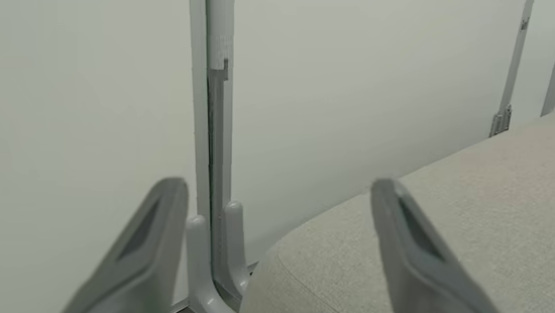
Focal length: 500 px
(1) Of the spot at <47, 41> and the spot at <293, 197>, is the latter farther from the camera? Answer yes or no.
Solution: yes
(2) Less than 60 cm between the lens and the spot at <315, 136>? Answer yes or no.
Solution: no
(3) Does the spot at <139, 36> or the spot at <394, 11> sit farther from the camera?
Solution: The farther one is the spot at <394, 11>.
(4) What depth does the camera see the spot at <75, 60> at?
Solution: Somewhere near 61.4 cm.
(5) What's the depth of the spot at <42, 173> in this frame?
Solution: Approximately 63.2 cm.
